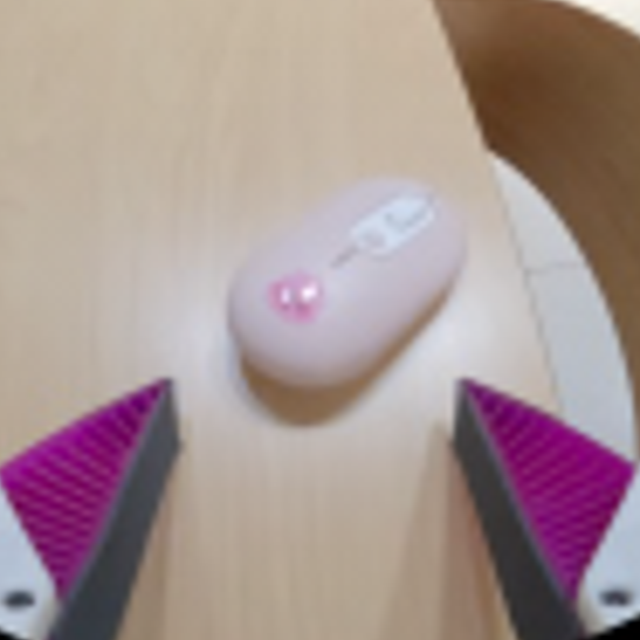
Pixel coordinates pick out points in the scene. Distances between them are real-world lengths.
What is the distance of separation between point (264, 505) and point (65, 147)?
0.645 ft

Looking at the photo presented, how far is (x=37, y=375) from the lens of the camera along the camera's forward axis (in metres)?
0.219

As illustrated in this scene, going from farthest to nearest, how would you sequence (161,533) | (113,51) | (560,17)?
(560,17) → (113,51) → (161,533)

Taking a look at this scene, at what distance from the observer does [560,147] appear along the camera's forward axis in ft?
1.450

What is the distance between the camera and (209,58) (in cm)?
30.9

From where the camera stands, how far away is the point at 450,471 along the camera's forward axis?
0.691 ft

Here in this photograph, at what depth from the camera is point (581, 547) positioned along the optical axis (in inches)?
3.65

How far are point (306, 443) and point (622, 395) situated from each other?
3.338ft

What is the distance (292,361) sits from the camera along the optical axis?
20.0 centimetres

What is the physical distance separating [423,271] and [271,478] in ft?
0.305

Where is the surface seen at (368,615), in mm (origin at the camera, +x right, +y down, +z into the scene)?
(16, 103, 185)

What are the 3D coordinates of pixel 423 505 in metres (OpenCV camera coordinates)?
(0.036, 0.068, 0.205)

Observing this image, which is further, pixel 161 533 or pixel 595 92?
pixel 595 92

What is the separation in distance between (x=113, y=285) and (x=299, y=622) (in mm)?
151

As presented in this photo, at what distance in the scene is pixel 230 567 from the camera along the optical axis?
0.629 feet

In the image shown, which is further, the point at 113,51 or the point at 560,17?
the point at 560,17

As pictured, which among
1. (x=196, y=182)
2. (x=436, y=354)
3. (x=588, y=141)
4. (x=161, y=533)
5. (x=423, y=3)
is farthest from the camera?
(x=588, y=141)

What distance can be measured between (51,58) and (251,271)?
0.213 m

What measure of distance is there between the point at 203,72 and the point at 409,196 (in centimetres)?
15.0

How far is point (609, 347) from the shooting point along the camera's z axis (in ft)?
3.585

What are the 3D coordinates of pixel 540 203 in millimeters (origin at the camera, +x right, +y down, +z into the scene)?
(488, -238, 1252)

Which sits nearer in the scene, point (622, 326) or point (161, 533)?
point (161, 533)

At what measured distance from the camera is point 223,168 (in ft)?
0.893
